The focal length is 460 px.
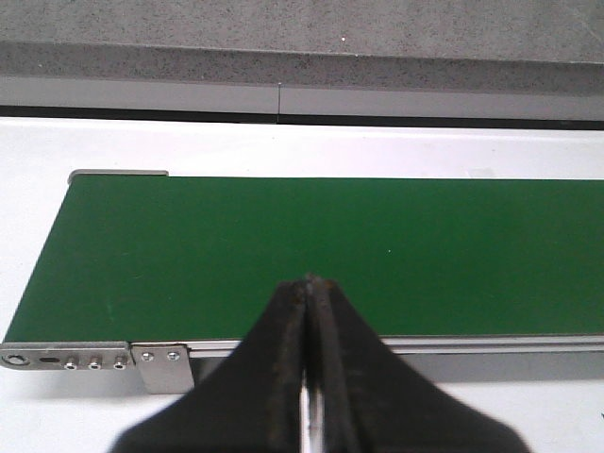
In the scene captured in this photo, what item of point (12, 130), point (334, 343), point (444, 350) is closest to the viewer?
point (334, 343)

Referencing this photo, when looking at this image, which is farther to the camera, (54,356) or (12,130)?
(12,130)

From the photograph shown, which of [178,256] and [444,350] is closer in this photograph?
[444,350]

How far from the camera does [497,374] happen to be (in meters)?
0.357

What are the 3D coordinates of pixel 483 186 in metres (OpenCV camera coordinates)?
(0.156, -0.017, 0.402)

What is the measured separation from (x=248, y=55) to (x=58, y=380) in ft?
1.120

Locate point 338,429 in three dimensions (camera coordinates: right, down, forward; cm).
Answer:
(0.5, 3.3, 6.9)

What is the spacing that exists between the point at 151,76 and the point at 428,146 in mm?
322

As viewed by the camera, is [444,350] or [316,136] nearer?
[444,350]

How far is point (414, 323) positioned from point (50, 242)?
0.860ft

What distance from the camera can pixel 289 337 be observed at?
8.7 centimetres

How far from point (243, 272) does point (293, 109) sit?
28.1cm

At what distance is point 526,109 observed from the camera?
1.874 ft

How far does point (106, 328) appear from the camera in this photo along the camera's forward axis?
289mm

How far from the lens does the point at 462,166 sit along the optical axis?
525 millimetres

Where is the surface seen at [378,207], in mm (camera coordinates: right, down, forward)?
(62, 1, 378)

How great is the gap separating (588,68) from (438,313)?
37.5cm

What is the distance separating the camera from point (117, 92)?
524mm

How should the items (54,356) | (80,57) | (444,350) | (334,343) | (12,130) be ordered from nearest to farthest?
(334,343) → (54,356) → (444,350) → (80,57) → (12,130)

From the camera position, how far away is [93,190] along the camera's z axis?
37.2cm

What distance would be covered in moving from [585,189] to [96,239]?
404 mm

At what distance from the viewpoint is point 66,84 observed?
1.671 feet

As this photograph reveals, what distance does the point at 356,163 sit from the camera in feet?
1.699
